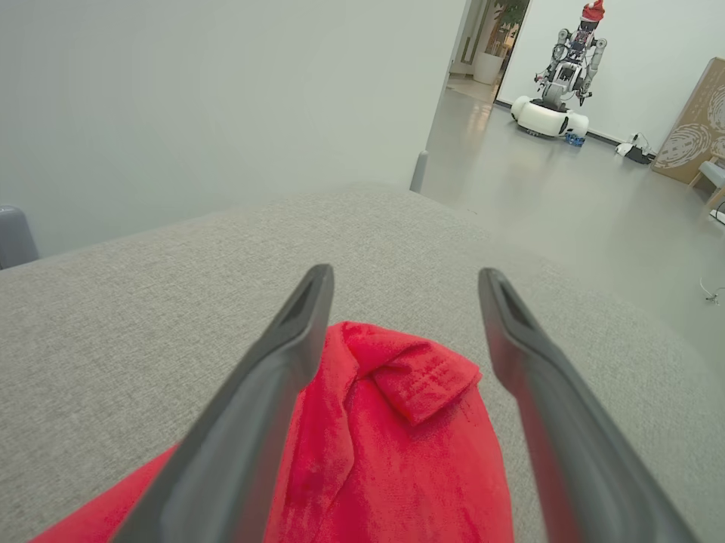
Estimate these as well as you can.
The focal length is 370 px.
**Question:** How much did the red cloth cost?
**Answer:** I can't tell the price of the red cloth from a photo.

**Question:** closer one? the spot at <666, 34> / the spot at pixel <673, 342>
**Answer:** spot at pixel <673, 342>

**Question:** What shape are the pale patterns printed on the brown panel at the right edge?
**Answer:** They are round, roughly circular patterns.

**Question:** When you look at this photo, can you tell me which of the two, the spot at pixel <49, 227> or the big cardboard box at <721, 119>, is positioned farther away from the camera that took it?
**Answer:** big cardboard box at <721, 119>

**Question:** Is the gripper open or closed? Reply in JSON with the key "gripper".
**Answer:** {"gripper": "open"}

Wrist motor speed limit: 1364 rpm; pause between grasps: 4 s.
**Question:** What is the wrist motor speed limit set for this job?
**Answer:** 1364 rpm

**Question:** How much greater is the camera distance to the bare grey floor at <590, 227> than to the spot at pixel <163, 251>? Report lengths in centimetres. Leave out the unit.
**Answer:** 143.5

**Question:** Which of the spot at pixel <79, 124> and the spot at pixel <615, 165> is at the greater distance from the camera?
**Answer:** spot at pixel <615, 165>

